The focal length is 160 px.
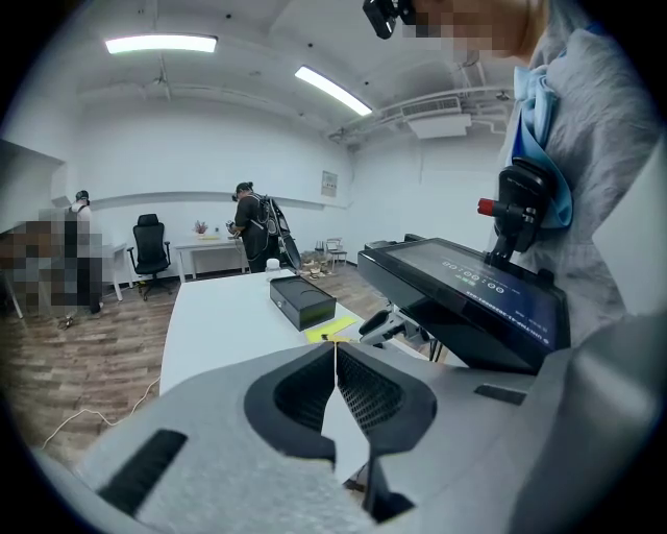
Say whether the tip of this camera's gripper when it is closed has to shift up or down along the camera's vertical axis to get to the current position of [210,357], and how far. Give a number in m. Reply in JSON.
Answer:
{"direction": "down", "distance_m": 0.166}

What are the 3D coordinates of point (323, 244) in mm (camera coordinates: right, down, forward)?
(-250, -530, 3785)

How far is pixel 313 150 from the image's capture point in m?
2.906

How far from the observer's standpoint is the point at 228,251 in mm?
2564

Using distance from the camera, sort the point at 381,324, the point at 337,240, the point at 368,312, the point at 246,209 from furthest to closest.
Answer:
the point at 337,240
the point at 368,312
the point at 246,209
the point at 381,324

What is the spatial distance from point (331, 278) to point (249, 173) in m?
2.465

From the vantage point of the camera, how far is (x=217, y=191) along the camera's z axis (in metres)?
2.131

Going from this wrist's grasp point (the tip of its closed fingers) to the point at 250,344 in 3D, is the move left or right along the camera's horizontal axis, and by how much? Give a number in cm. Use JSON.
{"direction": "left", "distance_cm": 22.7}

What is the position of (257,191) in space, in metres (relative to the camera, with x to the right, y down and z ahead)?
(-1.382, -1.368, 2.549)

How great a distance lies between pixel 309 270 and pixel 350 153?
3.084 meters

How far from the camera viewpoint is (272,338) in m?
0.400

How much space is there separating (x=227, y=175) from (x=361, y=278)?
308.4cm

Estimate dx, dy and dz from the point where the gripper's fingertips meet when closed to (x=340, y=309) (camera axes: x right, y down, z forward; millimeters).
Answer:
(16, 110, 478)

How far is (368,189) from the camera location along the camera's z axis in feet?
11.004

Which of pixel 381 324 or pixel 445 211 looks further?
pixel 445 211

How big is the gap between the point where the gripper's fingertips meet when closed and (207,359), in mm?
389

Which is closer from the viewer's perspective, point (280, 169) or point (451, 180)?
point (451, 180)

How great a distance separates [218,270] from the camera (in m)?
2.535

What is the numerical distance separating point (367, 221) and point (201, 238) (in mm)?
3188

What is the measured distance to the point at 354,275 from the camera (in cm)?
324.3

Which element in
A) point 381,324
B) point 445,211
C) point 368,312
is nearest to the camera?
point 381,324

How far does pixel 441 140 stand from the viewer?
2028mm

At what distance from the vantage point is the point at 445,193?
2.216 metres

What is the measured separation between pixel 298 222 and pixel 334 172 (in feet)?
4.826

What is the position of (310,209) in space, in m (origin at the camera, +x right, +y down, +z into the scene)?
(-0.524, -1.261, 3.323)

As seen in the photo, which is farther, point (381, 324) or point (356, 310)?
point (356, 310)

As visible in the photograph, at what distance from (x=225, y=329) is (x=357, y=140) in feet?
14.034
